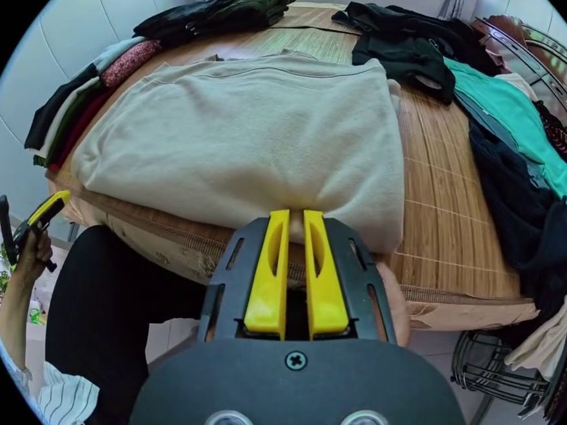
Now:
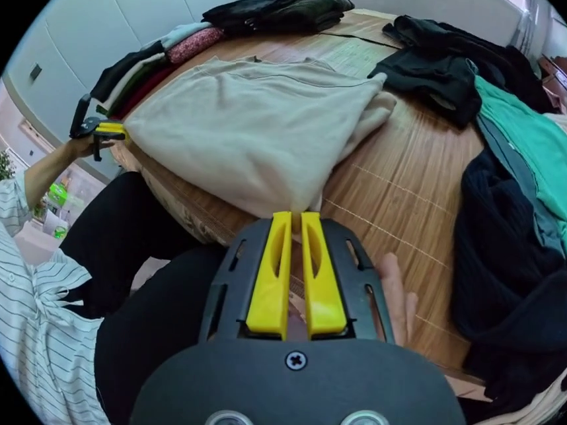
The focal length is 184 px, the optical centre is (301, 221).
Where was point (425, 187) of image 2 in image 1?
[452, 163]
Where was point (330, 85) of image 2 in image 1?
[328, 75]
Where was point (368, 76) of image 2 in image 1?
[354, 63]
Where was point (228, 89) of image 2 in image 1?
[204, 89]
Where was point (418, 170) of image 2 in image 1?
[441, 149]
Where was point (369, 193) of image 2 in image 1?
[421, 179]
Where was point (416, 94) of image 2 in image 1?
[404, 78]
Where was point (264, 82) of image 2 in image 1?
[249, 77]
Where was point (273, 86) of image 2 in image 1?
[266, 80]
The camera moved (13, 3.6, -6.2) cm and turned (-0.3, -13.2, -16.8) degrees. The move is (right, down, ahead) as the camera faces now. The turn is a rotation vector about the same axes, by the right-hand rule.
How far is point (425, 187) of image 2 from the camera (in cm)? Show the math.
Match in image 1: (452, 163)
Lens distortion: too large to triangulate
Depth ≈ 22.9 cm
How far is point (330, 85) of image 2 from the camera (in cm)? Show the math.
Match in image 1: (328, 75)
Lens distortion: too large to triangulate
Depth ≈ 30.6 cm
